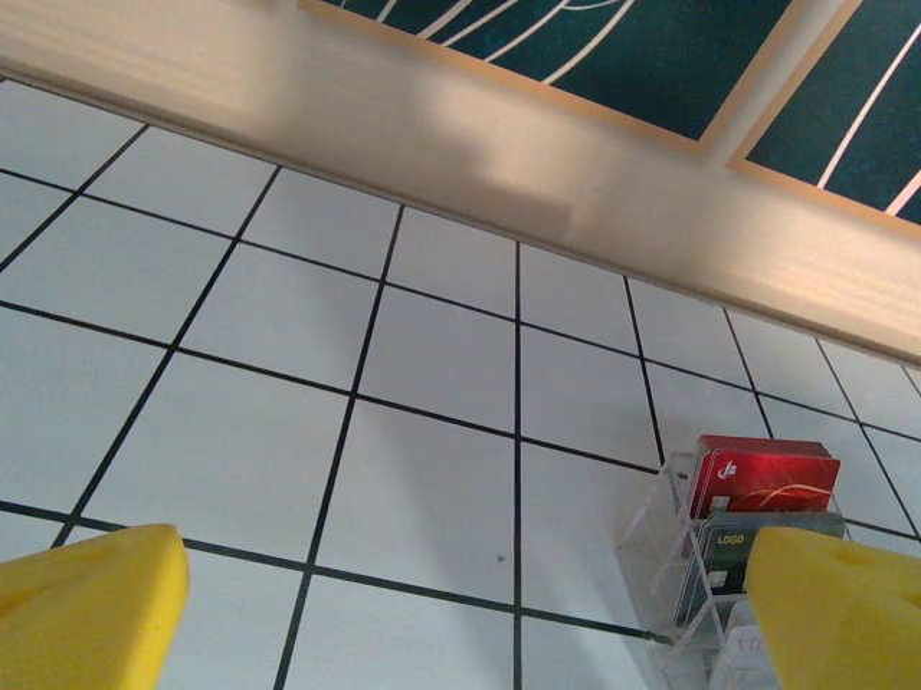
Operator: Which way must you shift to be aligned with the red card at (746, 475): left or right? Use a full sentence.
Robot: To line up with the red card at (746, 475), the gripper must shift right.
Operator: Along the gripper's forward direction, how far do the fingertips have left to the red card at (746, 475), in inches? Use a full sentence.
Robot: The red card at (746, 475) lies ahead of the gripper tips, along the gripper axis, by 6.0 inches.
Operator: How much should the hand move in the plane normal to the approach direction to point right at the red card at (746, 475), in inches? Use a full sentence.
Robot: In the gripper's own frame, pointing the fingers straight at the red card at (746, 475) calls for a shift of 5.5 inches right and 4.2 inches down.
